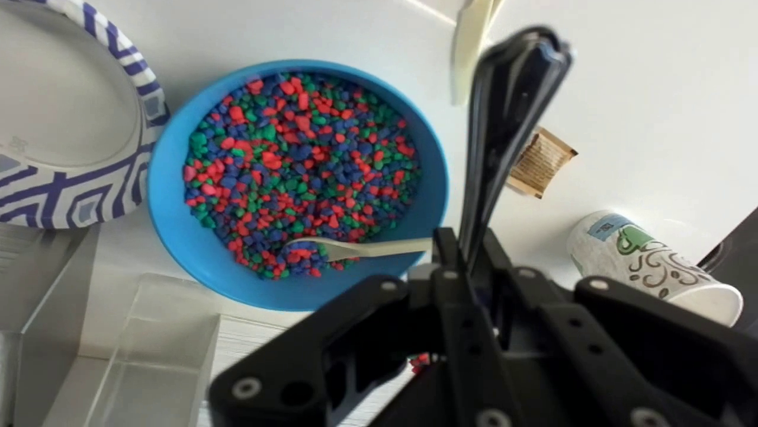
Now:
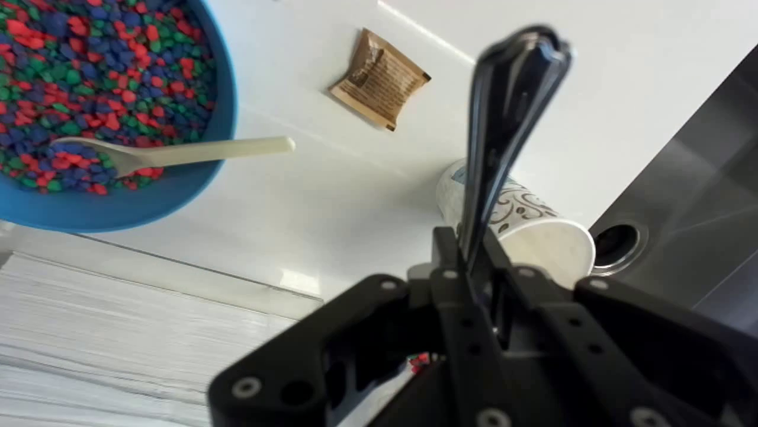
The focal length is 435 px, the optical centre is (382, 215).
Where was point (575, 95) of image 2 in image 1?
[702, 154]
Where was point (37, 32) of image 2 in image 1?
[278, 156]
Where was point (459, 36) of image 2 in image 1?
[605, 117]
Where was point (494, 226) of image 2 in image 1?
[652, 290]
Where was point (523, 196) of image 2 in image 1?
[670, 256]
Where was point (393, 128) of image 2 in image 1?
[540, 196]
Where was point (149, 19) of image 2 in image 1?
[378, 147]
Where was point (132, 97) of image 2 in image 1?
[353, 203]
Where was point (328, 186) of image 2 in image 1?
hidden
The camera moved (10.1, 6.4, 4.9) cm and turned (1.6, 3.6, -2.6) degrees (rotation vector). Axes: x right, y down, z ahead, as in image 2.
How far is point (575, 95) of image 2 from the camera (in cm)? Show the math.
Same point in image 1: (702, 154)
Lens distortion: small
Corrected for the turn = (702, 154) rotated by (-1.6, -3.6, 2.6) degrees = (663, 182)
Parallax in x = 663 - 575 = 88 px
Pixels from centre = 663 - 382 = 281 px
Depth = (focal length * move right - pixels from centre * move ahead) / parallax = (435 * 10.1 - 281 * 4.9) / 88 = (4393.5 - 1376.9) / 88 = 3016.6 / 88 = 34.3 cm
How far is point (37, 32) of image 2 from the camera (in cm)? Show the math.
Same point in image 1: (278, 156)
Lens distortion: small
Corrected for the turn = (278, 156) rotated by (-1.6, -3.6, 2.6) degrees = (252, 162)
Parallax in x = 252 - 37 = 215 px
Pixels from centre = 252 - 382 = -130 px
Depth = (focal length * move right - pixels from centre * move ahead) / parallax = (435 * 10.1 - (-130) * 4.9) / 215 = (4393.5 - (-637)) / 215 = 5030.5 / 215 = 23.4 cm
